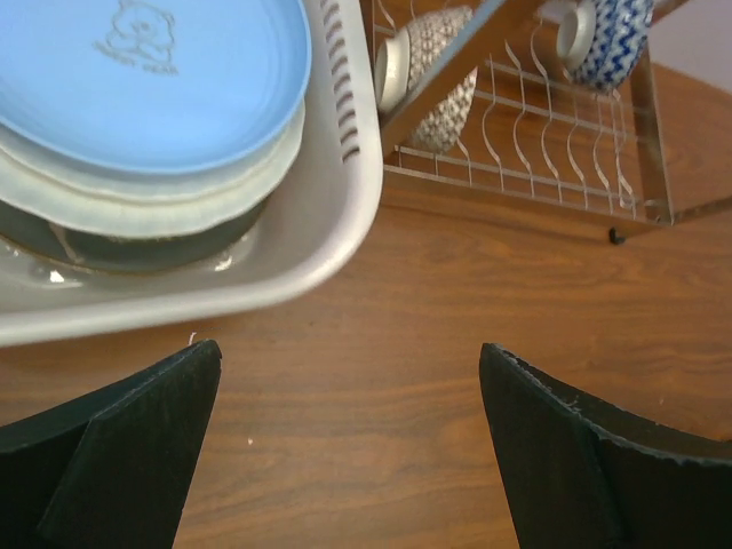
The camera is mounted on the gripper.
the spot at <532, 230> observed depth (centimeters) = 51.3
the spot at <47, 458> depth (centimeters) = 6.9
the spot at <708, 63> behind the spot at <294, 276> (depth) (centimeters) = 43.1
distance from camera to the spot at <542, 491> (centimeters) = 9.5
